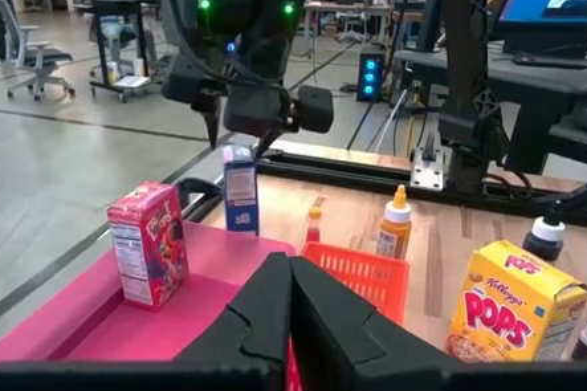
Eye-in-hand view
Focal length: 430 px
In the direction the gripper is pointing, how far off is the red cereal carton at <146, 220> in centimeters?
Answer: 28.8 cm
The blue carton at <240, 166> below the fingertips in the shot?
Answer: no
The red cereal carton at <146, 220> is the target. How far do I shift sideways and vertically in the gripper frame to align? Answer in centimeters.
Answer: 11.1 cm to the left; 10.8 cm down
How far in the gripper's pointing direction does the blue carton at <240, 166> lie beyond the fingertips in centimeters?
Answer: 40.9 cm
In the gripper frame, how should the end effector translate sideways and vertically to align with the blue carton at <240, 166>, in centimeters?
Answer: 2.2 cm to the left; 8.7 cm down
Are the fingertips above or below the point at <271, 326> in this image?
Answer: above
